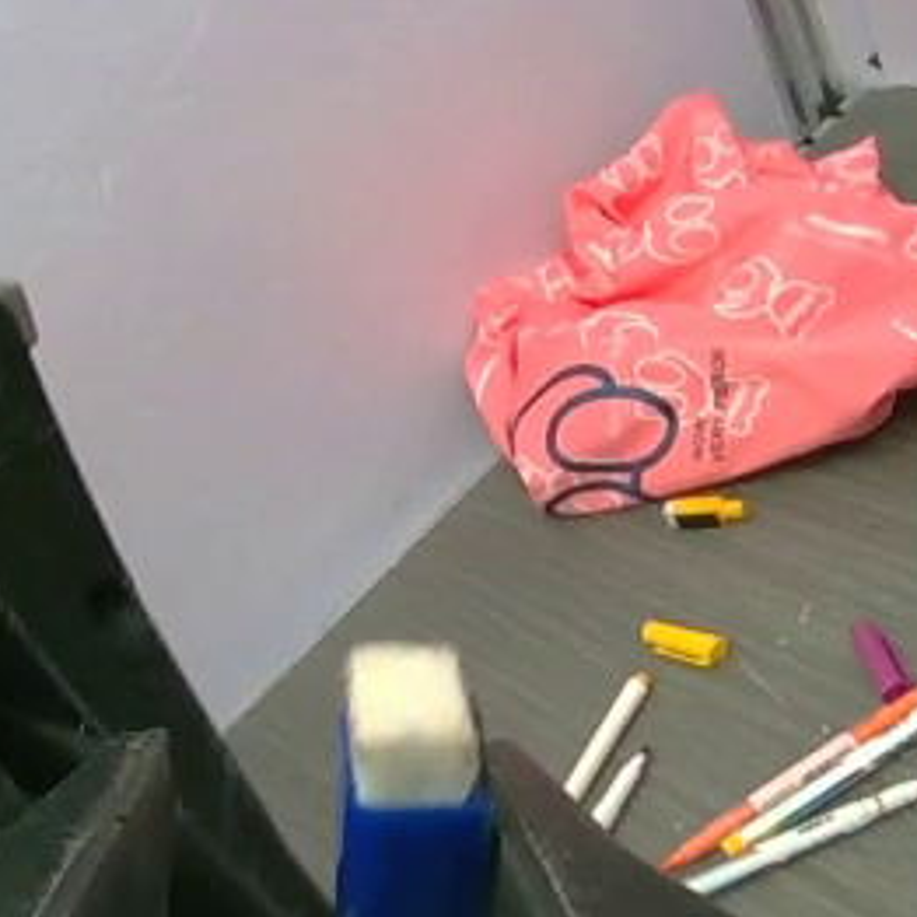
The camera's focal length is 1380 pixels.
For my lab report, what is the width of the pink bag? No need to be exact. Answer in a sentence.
Side to side, the width of the pink bag is about 24cm.
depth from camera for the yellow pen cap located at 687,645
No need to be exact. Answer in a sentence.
The z-distance from the camera to the yellow pen cap located at 687,645 is 63cm.
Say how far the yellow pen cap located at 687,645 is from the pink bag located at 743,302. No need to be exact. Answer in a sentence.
As the crow flies, the yellow pen cap located at 687,645 to the pink bag located at 743,302 is 19cm.
